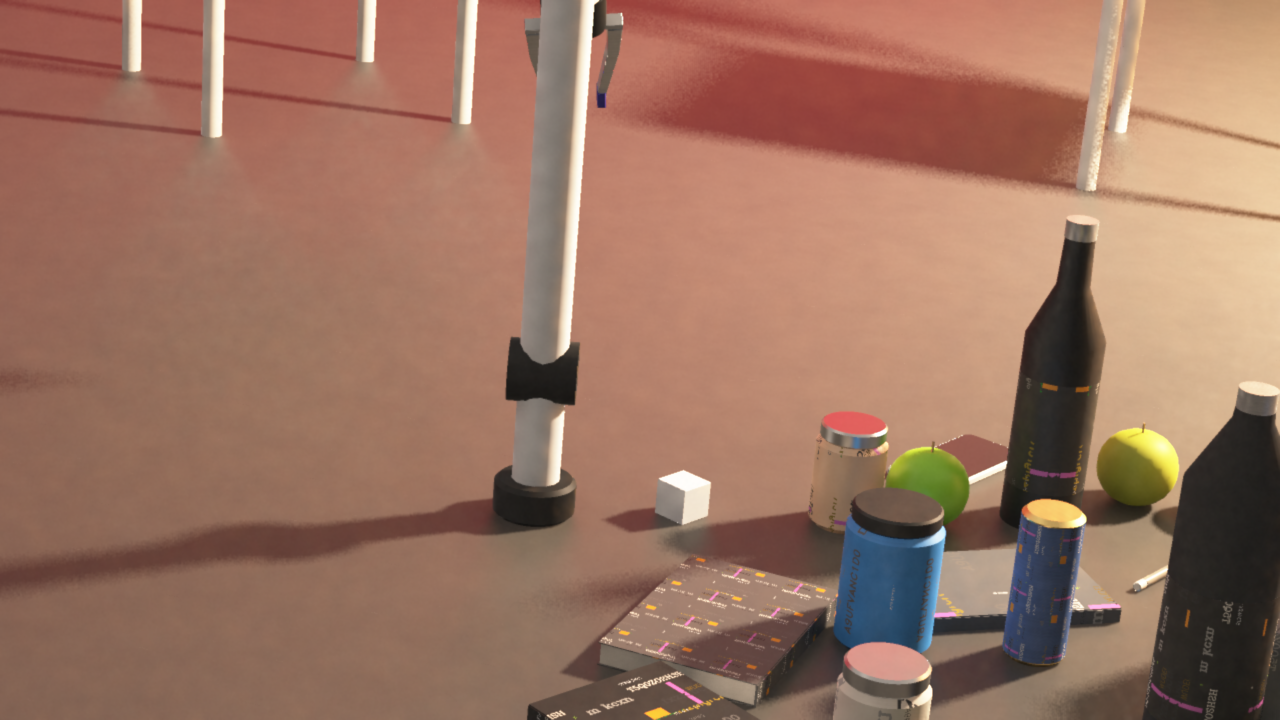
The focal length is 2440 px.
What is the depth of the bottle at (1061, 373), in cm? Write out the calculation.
True span ≈ 7.4 cm
Edges: (1020, 367), (1100, 379)
Span in the image = √((1100 - 1020)² + (379 - 367)²) = 81 px
Depth = focal length · true span / span in the image = 2440 · 7.4 / 81 = 222.9 cm
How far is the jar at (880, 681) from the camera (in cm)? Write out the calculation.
True span ≈ 6.5 cm
Edges: (837, 681), (929, 681)
Span in the image = 929 - 837 = 92 px
Depth = focal length · true span / span in the image = 2440 · 6.5 / 92 = 172.4 cm
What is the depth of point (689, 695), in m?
1.910
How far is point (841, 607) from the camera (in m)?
2.048
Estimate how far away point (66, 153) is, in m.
3.261
